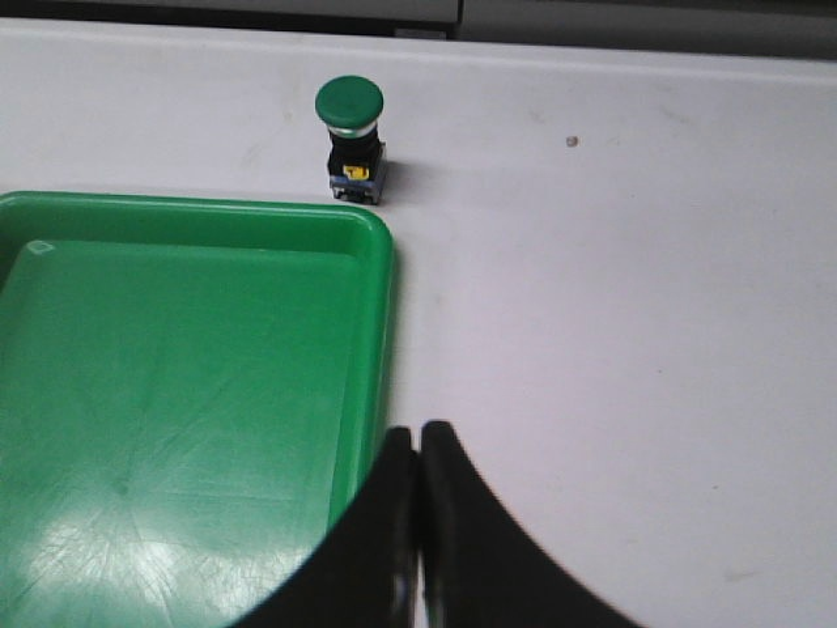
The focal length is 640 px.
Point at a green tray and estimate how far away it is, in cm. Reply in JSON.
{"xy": [192, 343], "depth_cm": 36.6}
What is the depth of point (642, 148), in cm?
43.0
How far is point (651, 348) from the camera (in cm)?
36.0
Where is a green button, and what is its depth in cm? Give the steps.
Location: (349, 101)
Endpoints: (315, 102), (382, 102)
Size in the image = 382 - 315 = 67 px
Actual size ~ 3.6 cm
Distance = focal length * actual size / size in the image = 640 * 3.6 / 67 = 34.4 cm
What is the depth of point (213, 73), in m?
0.468
